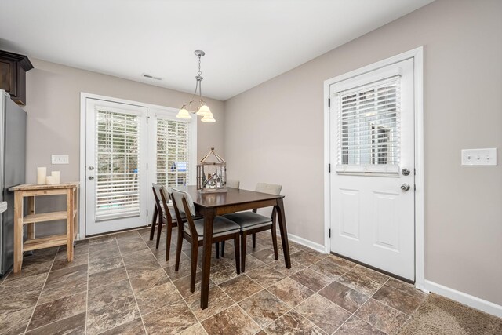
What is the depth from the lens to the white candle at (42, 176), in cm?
254.9
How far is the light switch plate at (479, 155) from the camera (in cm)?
163.6
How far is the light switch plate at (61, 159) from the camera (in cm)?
302.1
